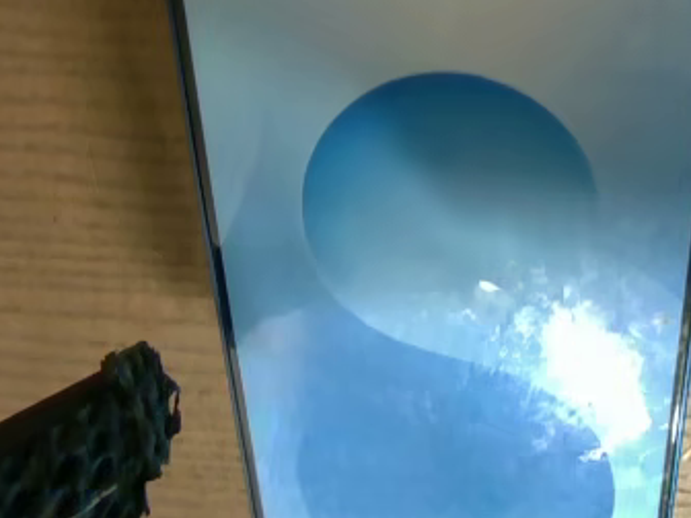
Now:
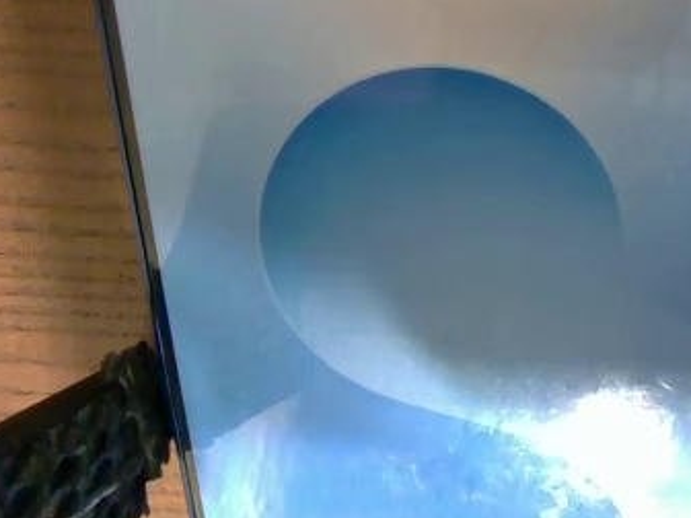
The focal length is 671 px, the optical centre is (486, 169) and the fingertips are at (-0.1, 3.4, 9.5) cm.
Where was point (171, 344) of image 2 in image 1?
[228, 309]
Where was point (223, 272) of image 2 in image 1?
[272, 244]
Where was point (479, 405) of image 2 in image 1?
[482, 350]
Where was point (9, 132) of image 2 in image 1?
[92, 124]
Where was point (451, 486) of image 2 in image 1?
[457, 417]
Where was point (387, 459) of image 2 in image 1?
[403, 394]
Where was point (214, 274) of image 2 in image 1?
[266, 246]
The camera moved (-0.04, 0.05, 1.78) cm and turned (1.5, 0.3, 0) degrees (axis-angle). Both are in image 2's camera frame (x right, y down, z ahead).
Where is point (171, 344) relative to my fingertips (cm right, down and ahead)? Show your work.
Match in image 1: (228, 309)
Lens distortion: small
With the camera's turn undone = (228, 309) rotated by (-1.5, -0.3, 0) degrees = (222, 328)
Parallax in x = 222 - 171 = 51 px
Pixels from centre = 222 - 486 = -264 px
Depth = (focal length * move right - pixels from centre * move ahead) / parallax = (671 * (-0.04) - (-264) * 1.78) / 51 = (-26.84 - (-469.92)) / 51 = 443.08 / 51 = 8.7 cm
Right of the camera = (x - centre x) * depth / focal length = (171 - 486) * 8.7 / 671 = -4.1 cm
Down from the camera = (y - centre y) * depth / focal length = (344 - 169) * 8.7 / 671 = 2.3 cm
Offset = (right, down, depth) - fingertips = (-4.1, 2.3, 8.7) - (-0.1, 3.4, 9.5) = (-4.0, -1.1, -0.8) cm
Is that point where the fingertips would close? maybe
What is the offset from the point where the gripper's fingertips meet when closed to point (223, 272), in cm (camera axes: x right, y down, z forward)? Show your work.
Match in image 1: (272, 244)
Lens distortion: small
With the camera's turn undone = (272, 244) rotated by (-1.5, -0.3, 0) degrees = (267, 262)
Parallax in x = 267 - 223 = 44 px
Pixels from centre = 267 - 486 = -219 px
Depth = (focal length * move right - pixels from centre * move ahead) / parallax = (671 * (-0.04) - (-219) * 1.78) / 44 = (-26.84 - (-389.82)) / 44 = 362.98 / 44 = 8.2 cm
Right of the camera = (x - centre x) * depth / focal length = (223 - 486) * 8.2 / 671 = -3.2 cm
Down from the camera = (y - centre y) * depth / focal length = (272 - 169) * 8.2 / 671 = 1.3 cm
Offset = (right, down, depth) - fingertips = (-3.2, 1.3, 8.2) - (-0.1, 3.4, 9.5) = (-3.1, -2.1, -1.3) cm
Is that point where the fingertips would close? no
